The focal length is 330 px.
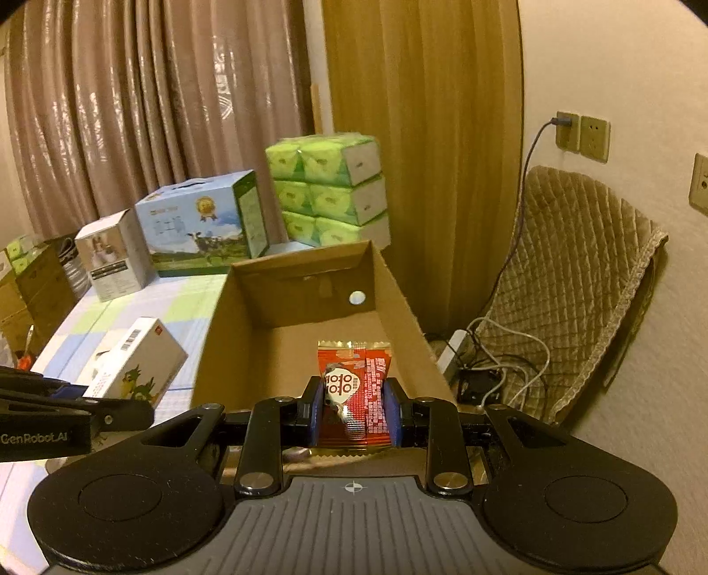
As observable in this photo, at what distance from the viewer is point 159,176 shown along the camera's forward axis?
52.41 inches

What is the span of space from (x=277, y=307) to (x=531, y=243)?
0.62 metres

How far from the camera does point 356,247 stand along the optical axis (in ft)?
1.58

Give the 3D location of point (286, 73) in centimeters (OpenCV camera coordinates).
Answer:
(-30.8, -105.4, 121.2)

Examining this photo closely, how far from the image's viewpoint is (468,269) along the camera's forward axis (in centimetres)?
95.6

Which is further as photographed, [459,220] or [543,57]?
[459,220]

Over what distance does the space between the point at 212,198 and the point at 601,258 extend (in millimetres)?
784

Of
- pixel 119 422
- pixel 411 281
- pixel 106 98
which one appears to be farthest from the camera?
pixel 106 98

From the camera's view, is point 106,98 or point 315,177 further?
point 106,98

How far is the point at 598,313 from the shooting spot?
51.0 centimetres

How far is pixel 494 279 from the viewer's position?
99.8 cm

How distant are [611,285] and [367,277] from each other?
0.45 m

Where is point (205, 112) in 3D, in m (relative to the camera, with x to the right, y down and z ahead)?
(-0.700, -0.915, 1.260)

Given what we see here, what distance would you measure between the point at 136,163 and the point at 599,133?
1842mm

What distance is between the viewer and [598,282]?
51.3cm

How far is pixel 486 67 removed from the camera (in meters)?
0.62

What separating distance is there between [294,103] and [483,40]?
967 millimetres

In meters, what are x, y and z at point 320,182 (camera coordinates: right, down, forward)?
(-0.068, -0.252, 0.639)

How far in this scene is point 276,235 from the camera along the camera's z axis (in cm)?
87.2

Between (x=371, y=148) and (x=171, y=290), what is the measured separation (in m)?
0.54

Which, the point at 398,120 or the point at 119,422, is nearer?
the point at 119,422

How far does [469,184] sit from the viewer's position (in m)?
0.80

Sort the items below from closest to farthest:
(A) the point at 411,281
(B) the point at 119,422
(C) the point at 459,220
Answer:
(B) the point at 119,422 < (C) the point at 459,220 < (A) the point at 411,281
